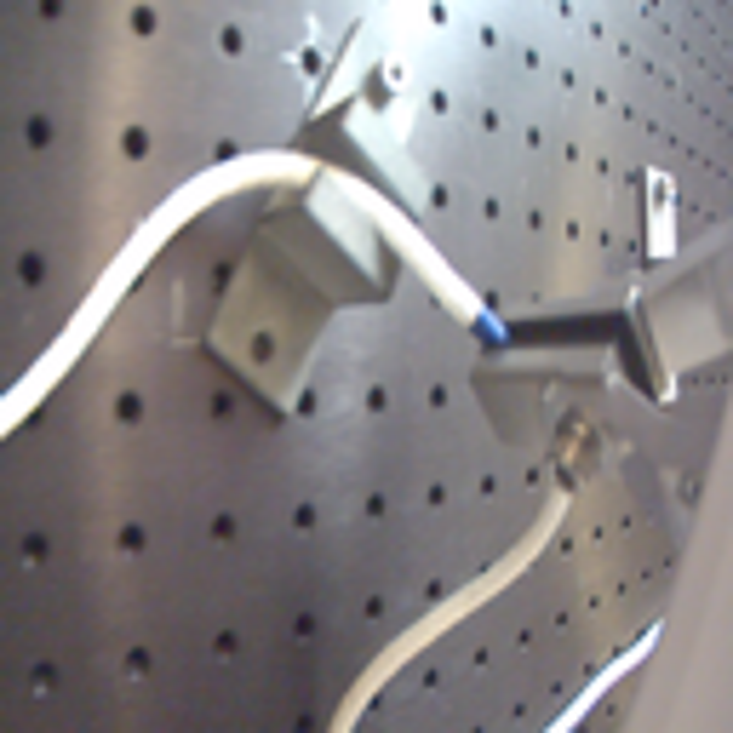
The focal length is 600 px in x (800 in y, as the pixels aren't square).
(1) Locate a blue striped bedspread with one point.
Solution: Not visible.
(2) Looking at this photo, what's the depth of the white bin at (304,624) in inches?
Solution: No white bin visible.
(3) Need depth of the spot at pixel (397,449) from the camera. (in inches)
Solution: 7.4 inches.
(4) Point to a metal fixture, then give the depth in inches.
Solution: (300,254), 6.1 inches
